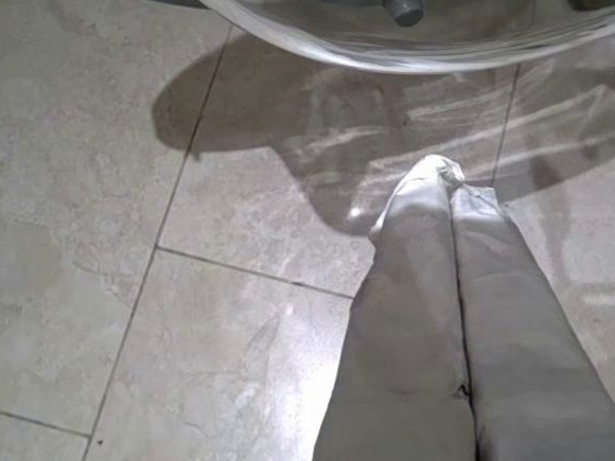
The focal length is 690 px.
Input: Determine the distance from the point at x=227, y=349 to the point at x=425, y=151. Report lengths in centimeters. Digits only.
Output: 31.8
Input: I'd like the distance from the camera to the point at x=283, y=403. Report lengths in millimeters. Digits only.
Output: 753
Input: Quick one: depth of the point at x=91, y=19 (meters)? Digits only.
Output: 0.895
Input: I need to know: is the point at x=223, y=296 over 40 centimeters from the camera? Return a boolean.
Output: true
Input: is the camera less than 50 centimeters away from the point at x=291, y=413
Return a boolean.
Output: false
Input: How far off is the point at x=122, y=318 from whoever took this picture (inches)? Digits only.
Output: 31.4
